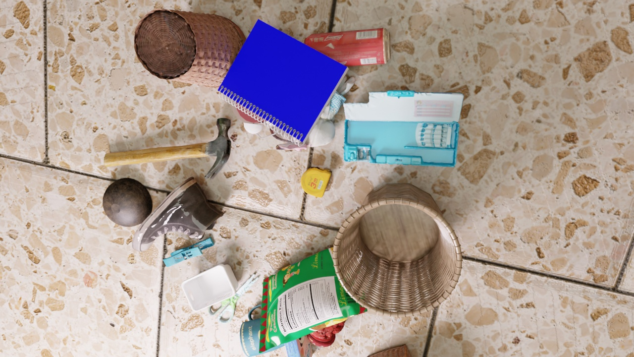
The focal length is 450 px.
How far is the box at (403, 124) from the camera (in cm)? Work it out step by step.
Edges: (344, 124), (458, 130)
Physical span parallel to the image plane ≈ 22.7 cm
Span in the image = sqrt((458 - 344)^2 + (130 - 124)^2) = 114 px
Depth = focal length * physical span / span in the image = 450 * 22.7 / 114 = 89.6 cm
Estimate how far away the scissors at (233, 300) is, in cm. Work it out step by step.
Edges: (209, 313), (259, 274)
Physical span parallel to the image plane ≈ 15.5 cm
Span in the image = sqrt((259 - 209)^2 + (313 - 274)^2) = 63 px
Depth = focal length * physical span / span in the image = 450 * 15.5 / 63 = 110.7 cm
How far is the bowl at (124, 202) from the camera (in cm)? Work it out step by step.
Edges: (102, 202), (152, 202)
Physical span parallel to the image plane ≈ 11.9 cm
Span in the image = 152 - 102 = 50 px
Depth = focal length * physical span / span in the image = 450 * 11.9 / 50 = 107.1 cm
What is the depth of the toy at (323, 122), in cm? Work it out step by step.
Edges: (275, 137), (355, 77)
Physical span parallel to the image plane ≈ 20.6 cm
Span in the image = sqrt((355 - 275)^2 + (137 - 77)^2) = 100 px
Depth = focal length * physical span / span in the image = 450 * 20.6 / 100 = 92.7 cm
